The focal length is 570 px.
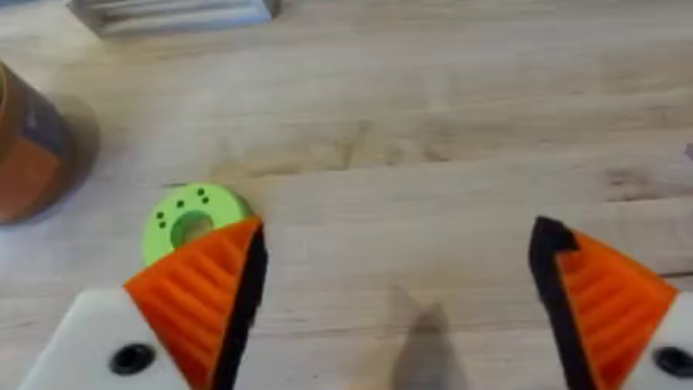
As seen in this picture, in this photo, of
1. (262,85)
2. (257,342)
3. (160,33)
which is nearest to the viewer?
(257,342)

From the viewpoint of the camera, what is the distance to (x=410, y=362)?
0.407 meters

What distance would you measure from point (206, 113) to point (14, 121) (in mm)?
147

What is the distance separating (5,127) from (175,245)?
0.499 feet

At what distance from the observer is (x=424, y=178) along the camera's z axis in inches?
17.99

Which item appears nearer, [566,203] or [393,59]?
[566,203]

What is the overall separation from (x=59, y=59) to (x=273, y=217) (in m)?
0.299

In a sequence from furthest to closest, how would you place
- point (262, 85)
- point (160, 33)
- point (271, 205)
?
point (160, 33) → point (262, 85) → point (271, 205)

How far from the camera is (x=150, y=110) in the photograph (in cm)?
54.5

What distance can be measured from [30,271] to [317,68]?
0.306 m

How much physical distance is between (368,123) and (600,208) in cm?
20.1

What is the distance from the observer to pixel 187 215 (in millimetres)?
476

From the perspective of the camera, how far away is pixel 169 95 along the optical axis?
54.7 cm

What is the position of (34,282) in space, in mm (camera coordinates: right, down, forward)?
(-266, 75, 505)

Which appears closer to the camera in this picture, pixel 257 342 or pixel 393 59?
pixel 257 342

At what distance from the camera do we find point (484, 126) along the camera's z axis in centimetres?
46.2

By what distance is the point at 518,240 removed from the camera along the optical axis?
16.57 inches

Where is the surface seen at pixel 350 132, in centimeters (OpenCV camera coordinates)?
(0.4, -5.4, 48.8)

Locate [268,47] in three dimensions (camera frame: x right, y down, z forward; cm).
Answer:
(-7.2, -13.9, 54.2)

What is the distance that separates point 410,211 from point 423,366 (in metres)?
0.120

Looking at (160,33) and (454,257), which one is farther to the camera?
(160,33)

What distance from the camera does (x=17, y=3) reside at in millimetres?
637

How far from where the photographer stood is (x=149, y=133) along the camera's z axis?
0.535 metres
